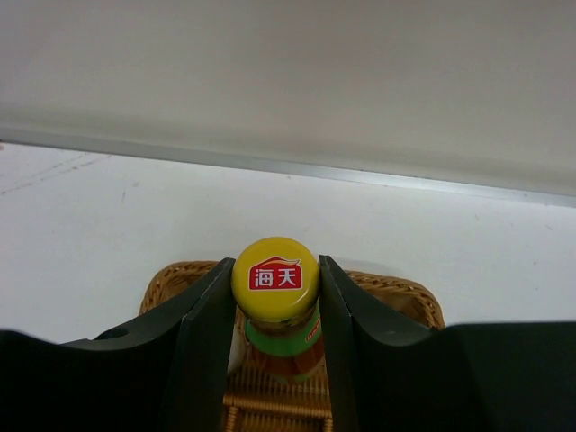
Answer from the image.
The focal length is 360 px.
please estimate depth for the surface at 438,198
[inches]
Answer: 18.5 inches.
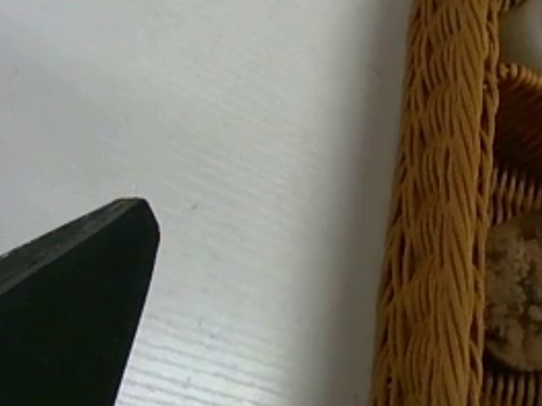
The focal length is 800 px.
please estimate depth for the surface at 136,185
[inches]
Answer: 11.5 inches.
